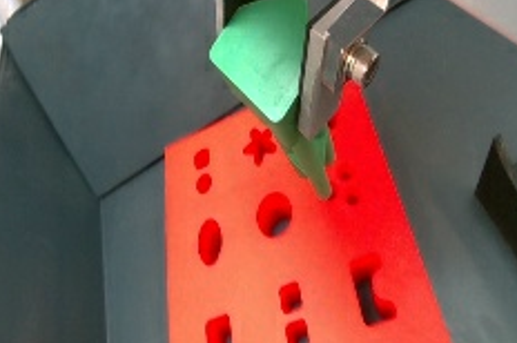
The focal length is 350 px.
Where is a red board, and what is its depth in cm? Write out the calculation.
Position in the image: (281, 297)
Edge pixels: (167, 290), (404, 217)
Apparent span = sqrt((404 - 167)^2 + (290 - 217)^2) = 248 px
Real span ≈ 22.8 cm
Distance = focal length * real span / apparent span = 350 * 22.8 / 248 = 32.2 cm
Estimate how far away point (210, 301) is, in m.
0.33
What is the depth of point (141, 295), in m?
0.41
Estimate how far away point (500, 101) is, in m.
0.37
